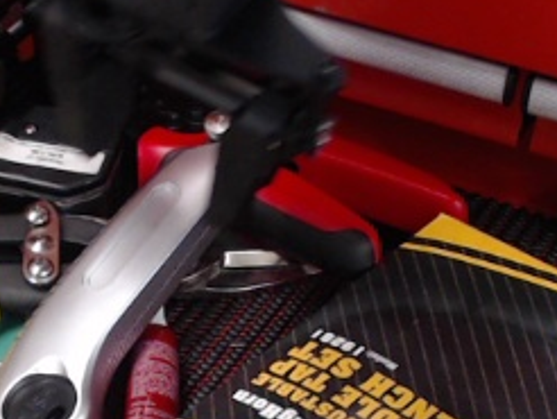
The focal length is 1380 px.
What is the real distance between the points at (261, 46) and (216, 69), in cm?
2.3
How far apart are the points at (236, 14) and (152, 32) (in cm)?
2.4
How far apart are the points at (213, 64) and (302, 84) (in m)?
0.036
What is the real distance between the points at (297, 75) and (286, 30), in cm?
1.8
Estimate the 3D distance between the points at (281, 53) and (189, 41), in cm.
2.6
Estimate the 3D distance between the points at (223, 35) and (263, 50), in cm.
1.2
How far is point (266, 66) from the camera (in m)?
0.377
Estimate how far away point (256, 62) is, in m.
0.378
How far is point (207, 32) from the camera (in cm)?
37.7
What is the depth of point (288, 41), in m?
0.383
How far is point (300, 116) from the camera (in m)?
0.394
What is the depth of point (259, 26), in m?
0.386
